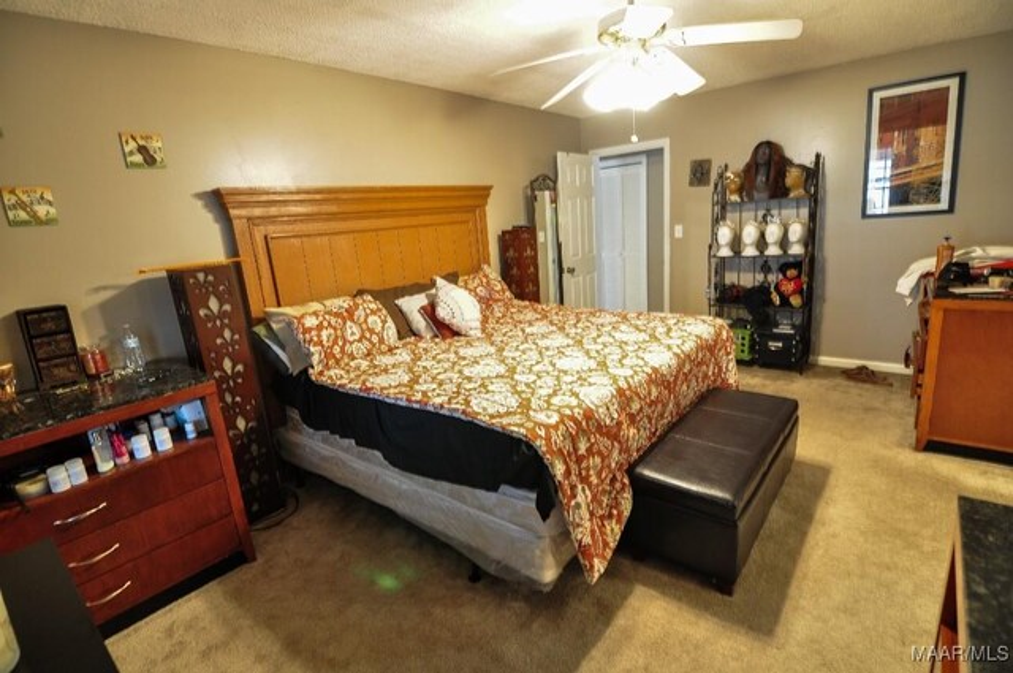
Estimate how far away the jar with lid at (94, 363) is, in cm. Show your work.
Edges: (89, 345), (98, 378)
True size ~ 14.8 cm
Size in pixels = sqrt((98 - 89)**2 + (378 - 345)**2) = 34 px
Focal length ~ 500 px
Depth = focal length * true size / size in pixels = 500 * 14.8 / 34 = 217.6 cm
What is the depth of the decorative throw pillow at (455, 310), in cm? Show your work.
Edges: (435, 277), (480, 335)
True size ~ 44.6 cm
Size in pixels = sqrt((480 - 435)**2 + (335 - 277)**2) = 73 px
Depth = focal length * true size / size in pixels = 500 * 44.6 / 73 = 305.5 cm
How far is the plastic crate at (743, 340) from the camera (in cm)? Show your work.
Edges: (741, 323), (747, 362)
True size ~ 33.9 cm
Size in pixels = sqrt((747 - 741)**2 + (362 - 323)**2) = 39 px
Depth = focal length * true size / size in pixels = 500 * 33.9 / 39 = 434.6 cm
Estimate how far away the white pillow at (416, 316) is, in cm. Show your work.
Edges: (425, 291), (424, 336)
True size ~ 27.8 cm
Size in pixels = sqrt((425 - 424)**2 + (336 - 291)**2) = 45 px
Depth = focal length * true size / size in pixels = 500 * 27.8 / 45 = 308.9 cm
